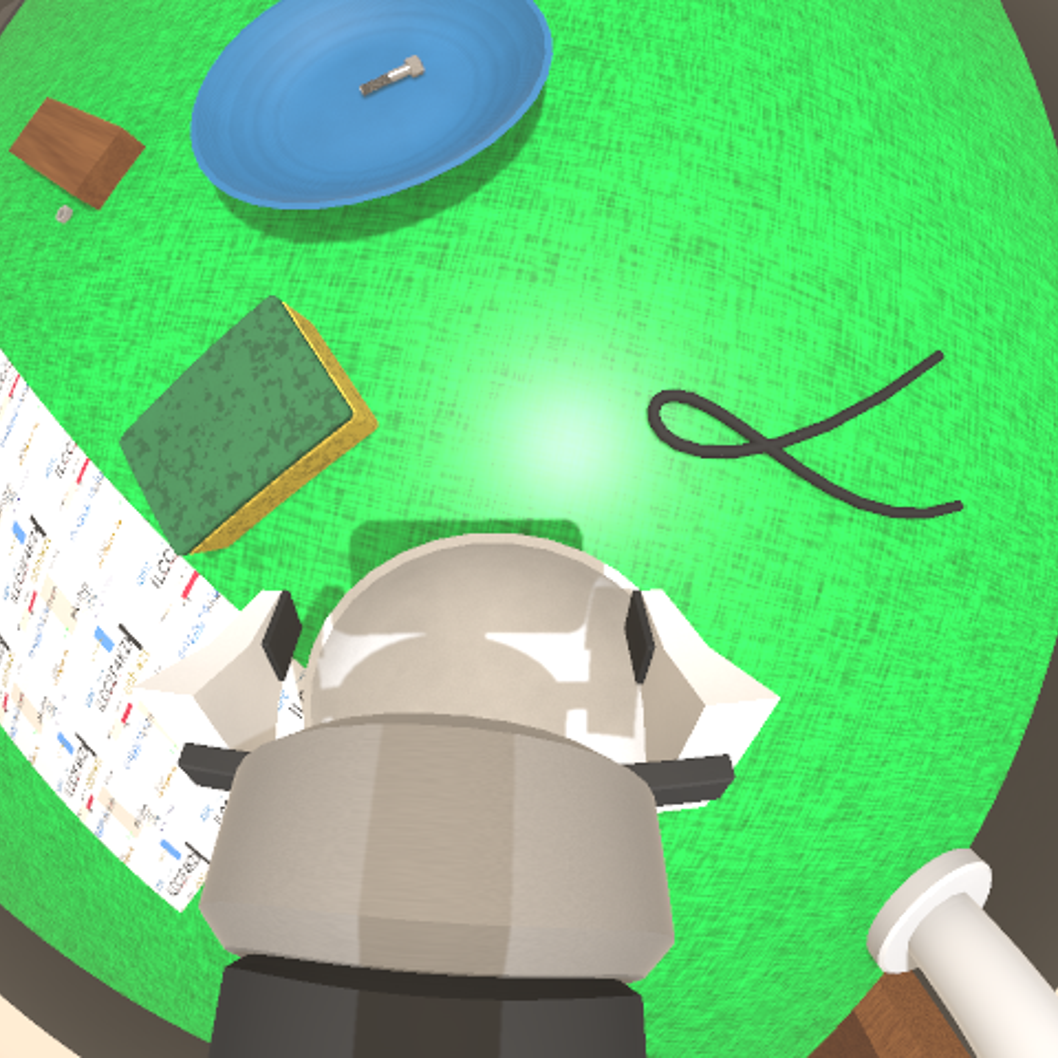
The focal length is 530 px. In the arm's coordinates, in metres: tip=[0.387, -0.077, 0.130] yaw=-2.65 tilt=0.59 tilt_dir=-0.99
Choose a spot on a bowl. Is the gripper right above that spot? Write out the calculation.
Bowl: at (486, 642)
Spot straight below the gripper: (480, 574)
Gap right in the picture: about 0.001 m
Gap up in the picture: about -0.027 m
Picture right, in the arm's axes = (cos(yaw), sin(yaw)) = (cos(-2.65), sin(-2.65)) = (-0.882, -0.472)
Picture up, in the arm's axes = (-sin(yaw), cos(yaw)) = (0.472, -0.882)
Move = gap right * picture right + gap up * picture up = 0.001 * (-0.882, -0.472) + (-0.027) * (0.472, -0.882) = (-0.014, 0.023) m
Target = tip + move = (0.387, -0.077) + (-0.014, 0.023) = (0.373, -0.054) m
Length of the move = sqrt((-0.014)^2 + 0.023^2) = 0.027 m
Lined up (within 0.02 m)? 0.027 >= 0.02, so no
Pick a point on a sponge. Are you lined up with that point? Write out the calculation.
Sponge: at (243, 428)
Spot straight below the gripper: (480, 574)
Gap right in the picture: about -0.079 m
Gap up in the picture: about 0.052 m
Picture right, in the arm's axes = (cos(yaw), sin(yaw)) = (cos(-2.65), sin(-2.65)) = (-0.882, -0.472)
Picture up, in the arm's axes = (-sin(yaw), cos(yaw)) = (0.472, -0.882)
Move = gap right * picture right + gap up * picture up = -0.079 * (-0.882, -0.472) + 0.052 * (0.472, -0.882) = (0.094, -0.009) m
Target = tip + move = (0.387, -0.077) + (0.094, -0.009) = (0.481, -0.086) m
Length of the move = sqrt(0.094^2 + (-0.009)^2) = 0.094 m
Lined up (within 0.02 m)? 0.094 >= 0.02, so no
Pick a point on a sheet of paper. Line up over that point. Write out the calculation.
Sheet of paper: at (78, 631)
Spot straight below the gripper: (480, 574)
Gap right in the picture: about -0.214 m
Gap up in the picture: about -0.038 m
Picture right, in the arm's axes = (cos(yaw), sin(yaw)) = (cos(-2.65), sin(-2.65)) = (-0.882, -0.472)
Picture up, in the arm's axes = (-sin(yaw), cos(yaw)) = (0.472, -0.882)
Move = gap right * picture right + gap up * picture up = -0.214 * (-0.882, -0.472) + (-0.038) * (0.472, -0.882) = (0.171, 0.135) m
Target = tip + move = (0.387, -0.077) + (0.171, 0.135) = (0.558, 0.058) m
Length of the move = sqrt(0.171^2 + 0.135^2) = 0.218 m
Lined up before the move (within 0.02 m)? 0.218 >= 0.02, so no
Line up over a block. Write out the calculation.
Block: at (78, 150)
Spot straight below the gripper: (480, 574)
Gap right in the picture: about -0.221 m
Gap up in the picture: about 0.227 m
Picture right, in the arm's axes = (cos(yaw), sin(yaw)) = (cos(-2.65), sin(-2.65)) = (-0.882, -0.472)
Picture up, in the arm's axes = (-sin(yaw), cos(yaw)) = (0.472, -0.882)
Move = gap right * picture right + gap up * picture up = -0.221 * (-0.882, -0.472) + 0.227 * (0.472, -0.882) = (0.302, -0.096) m
Target = tip + move = (0.387, -0.077) + (0.302, -0.096) = (0.689, -0.173) m
Length of the move = sqrt(0.302^2 + (-0.096)^2) = 0.317 m
Lined up before the move (within 0.02 m)? 0.317 >= 0.02, so no
